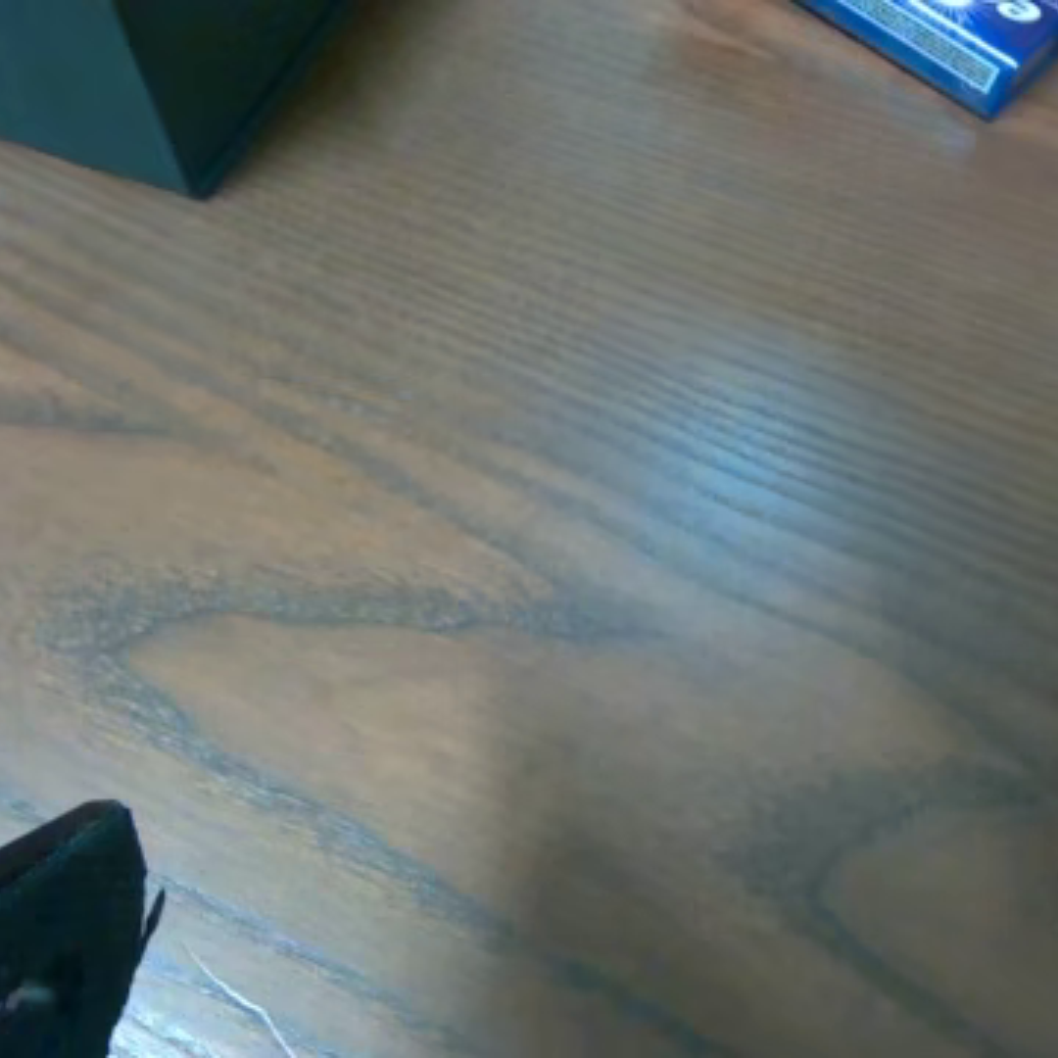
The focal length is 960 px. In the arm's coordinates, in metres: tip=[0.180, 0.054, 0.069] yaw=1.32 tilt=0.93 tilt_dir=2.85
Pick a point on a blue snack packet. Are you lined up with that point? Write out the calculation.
Blue snack packet: at (974, 45)
Going straight down, the gripper lands at: (563, 947)
Offset right in the image ≈ 0.105 m
Offset up in the image ≈ 0.223 m
Image right, in the arm's axes = (cos(yaw), sin(yaw)) = (cos(1.32), sin(1.32)) = (0.248, 0.969)
Image up, in the arm's axes = (-sin(yaw), cos(yaw)) = (-0.969, 0.248)
Move = offset right * image right + offset up * image up = 0.105 * (0.248, 0.969) + 0.223 * (-0.969, 0.248) = (-0.190, 0.157) m
New position = tip + move = (0.180, 0.054) + (-0.190, 0.157) = (-0.010, 0.211) m
Distance to move = sqrt((-0.190)^2 + 0.157^2) = 0.246 m
Lined up (within 0.02 m)? 0.246 >= 0.02, so no
